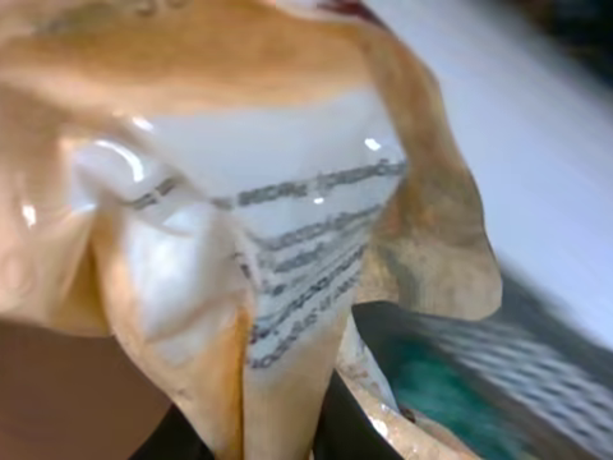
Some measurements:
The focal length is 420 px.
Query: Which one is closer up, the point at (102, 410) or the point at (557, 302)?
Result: the point at (102, 410)
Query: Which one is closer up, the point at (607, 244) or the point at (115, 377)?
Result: the point at (115, 377)
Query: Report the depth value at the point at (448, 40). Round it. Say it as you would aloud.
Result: sixteen inches
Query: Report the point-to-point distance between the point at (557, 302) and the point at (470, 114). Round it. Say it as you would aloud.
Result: eleven inches
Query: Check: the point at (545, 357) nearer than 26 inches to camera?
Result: yes
